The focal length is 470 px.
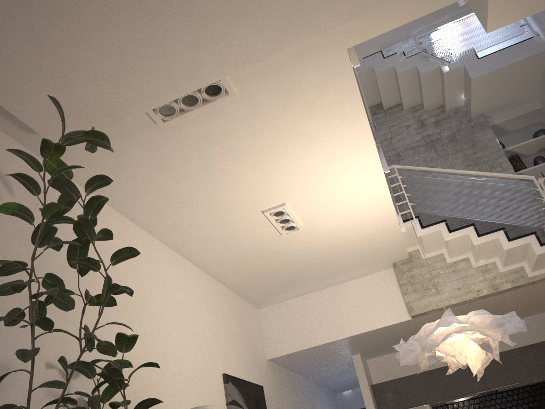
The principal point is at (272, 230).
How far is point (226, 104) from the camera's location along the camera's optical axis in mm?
3594

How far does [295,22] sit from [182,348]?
335cm

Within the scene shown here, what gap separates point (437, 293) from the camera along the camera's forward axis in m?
6.53

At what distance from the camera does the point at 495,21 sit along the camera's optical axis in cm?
361

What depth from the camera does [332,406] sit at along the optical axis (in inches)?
402

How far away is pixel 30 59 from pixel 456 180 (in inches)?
201

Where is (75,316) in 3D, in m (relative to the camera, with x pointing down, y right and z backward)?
(0.64, -1.47, -3.51)

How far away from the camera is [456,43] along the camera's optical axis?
6931 mm

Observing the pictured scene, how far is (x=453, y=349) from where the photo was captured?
3.81m

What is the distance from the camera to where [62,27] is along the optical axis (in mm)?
2676

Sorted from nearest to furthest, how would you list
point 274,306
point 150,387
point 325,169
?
point 150,387 → point 325,169 → point 274,306

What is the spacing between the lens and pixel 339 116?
395cm

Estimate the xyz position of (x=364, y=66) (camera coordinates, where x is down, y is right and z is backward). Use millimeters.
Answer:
(-2589, 1457, -7437)

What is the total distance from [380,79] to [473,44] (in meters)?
1.38

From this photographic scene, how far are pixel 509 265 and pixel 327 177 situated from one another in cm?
324

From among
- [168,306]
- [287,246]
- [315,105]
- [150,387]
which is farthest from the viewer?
[287,246]

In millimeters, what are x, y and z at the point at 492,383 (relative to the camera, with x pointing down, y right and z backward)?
(2391, 3427, -7357)

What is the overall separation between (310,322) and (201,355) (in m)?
2.41

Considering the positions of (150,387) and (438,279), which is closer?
(150,387)

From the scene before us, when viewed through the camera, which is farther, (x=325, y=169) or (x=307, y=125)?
(x=325, y=169)

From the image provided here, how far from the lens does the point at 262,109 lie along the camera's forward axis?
371 cm

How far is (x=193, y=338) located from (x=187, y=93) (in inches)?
113

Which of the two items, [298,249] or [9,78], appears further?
[298,249]
